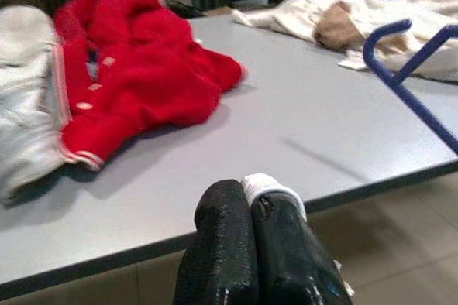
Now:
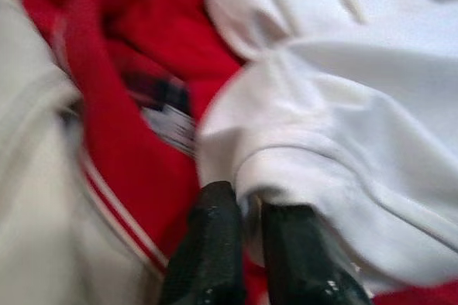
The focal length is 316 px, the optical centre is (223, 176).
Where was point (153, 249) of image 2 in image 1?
[64, 89]
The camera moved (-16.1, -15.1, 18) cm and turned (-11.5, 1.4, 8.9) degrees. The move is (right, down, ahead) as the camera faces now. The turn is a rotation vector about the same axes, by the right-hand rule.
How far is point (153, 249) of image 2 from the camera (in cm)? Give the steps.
In image 1: (64, 89)
Lens distortion: small
Corrected for the turn = (64, 89) rotated by (11.5, -1.4, -8.9) degrees = (24, 44)
Parallax in y = 44 - 249 = -205 px
Pixels from centre = 44 - 176 = -132 px
Depth = (focal length · move down - pixels from centre · move ahead) / parallax = (316 · (-15.1) - (-132) · 18) / (-205) = (-4771.6 - (-2376)) / (-205) = -2395.6 / (-205) = 11.7 cm
